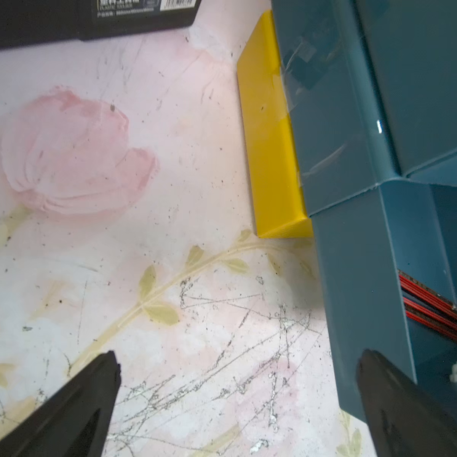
Would a 40 centimetres advance of the TCP along its approach vector fall short of the yellow lowest drawer near (269,158)? Answer in JSON.
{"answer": false}
Relative to the hand, does the yellow lowest drawer near (269,158) fall on the left or right? Answer in JSON.
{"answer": "right"}
In the wrist camera image, does the gripper need to move up or down to point straight at the yellow lowest drawer near (269,158)? Answer in JSON.
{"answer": "up"}
